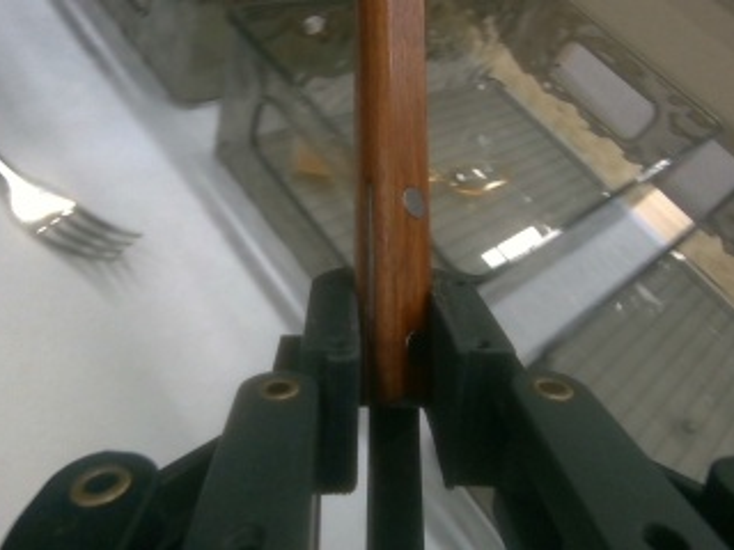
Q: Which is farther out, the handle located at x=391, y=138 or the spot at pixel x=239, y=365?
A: the spot at pixel x=239, y=365
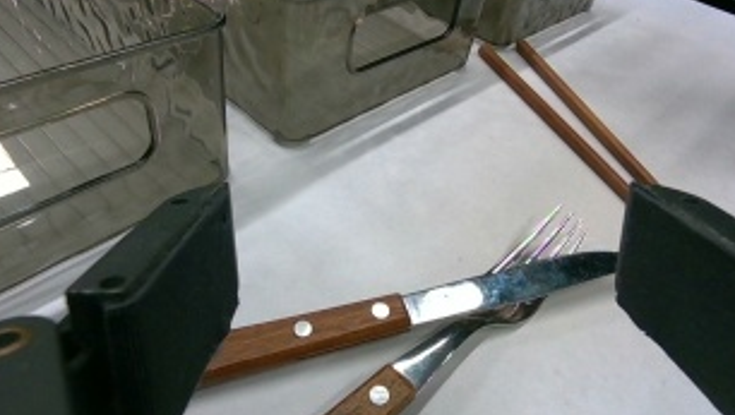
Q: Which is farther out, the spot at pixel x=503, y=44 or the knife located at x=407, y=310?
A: the spot at pixel x=503, y=44
